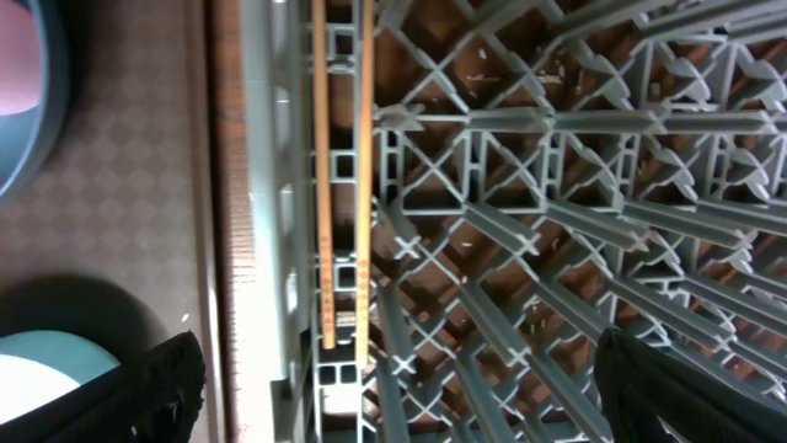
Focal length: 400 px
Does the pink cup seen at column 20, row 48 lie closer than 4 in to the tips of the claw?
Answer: No.
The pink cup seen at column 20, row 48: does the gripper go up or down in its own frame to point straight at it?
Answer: Up.
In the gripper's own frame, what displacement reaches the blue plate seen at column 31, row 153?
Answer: Left 6.4 in, up 1.0 in, forward 4.0 in.
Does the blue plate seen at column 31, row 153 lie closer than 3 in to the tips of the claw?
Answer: No.
